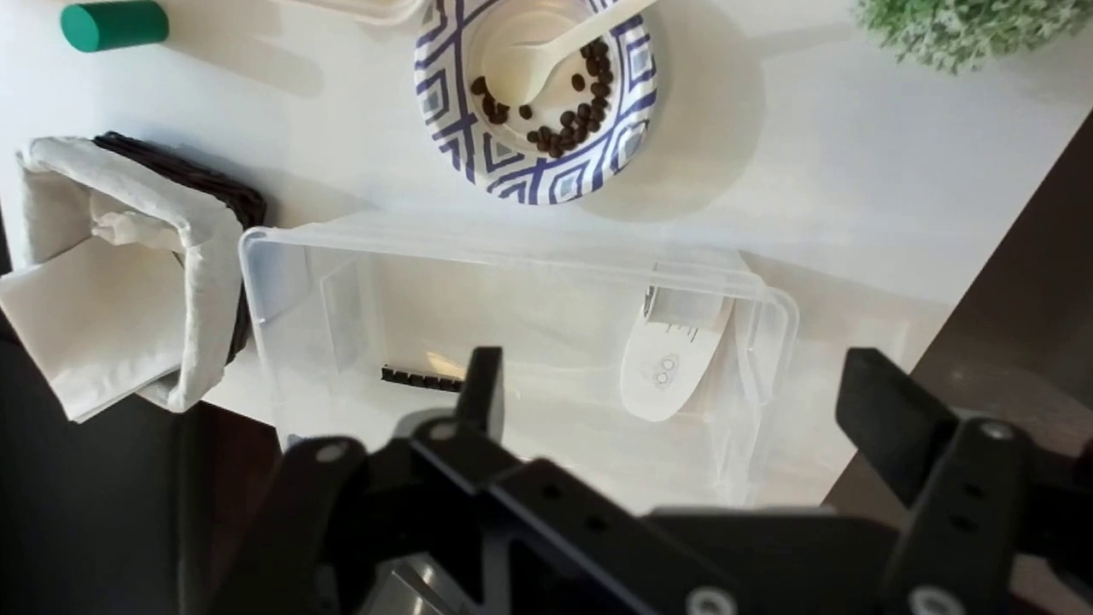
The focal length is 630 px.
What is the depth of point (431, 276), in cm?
51.2
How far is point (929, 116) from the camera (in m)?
0.381
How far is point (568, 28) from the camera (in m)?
0.394
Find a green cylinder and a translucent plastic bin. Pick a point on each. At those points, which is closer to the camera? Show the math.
Green cylinder: at (104, 26), depth ≈ 41.5 cm
Translucent plastic bin: at (381, 289), depth ≈ 52.9 cm
Depths: 41.5 < 52.9
Closer to the camera: green cylinder
